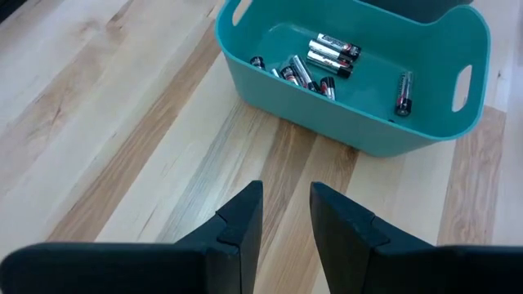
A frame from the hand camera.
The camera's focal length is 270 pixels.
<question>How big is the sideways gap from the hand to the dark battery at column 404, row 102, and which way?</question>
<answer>From here, 5.0 inches right.</answer>
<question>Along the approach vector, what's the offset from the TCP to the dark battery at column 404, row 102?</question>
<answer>Something like 6.4 inches.</answer>
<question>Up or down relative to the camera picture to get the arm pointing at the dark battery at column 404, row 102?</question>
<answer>Camera frame says up.</answer>
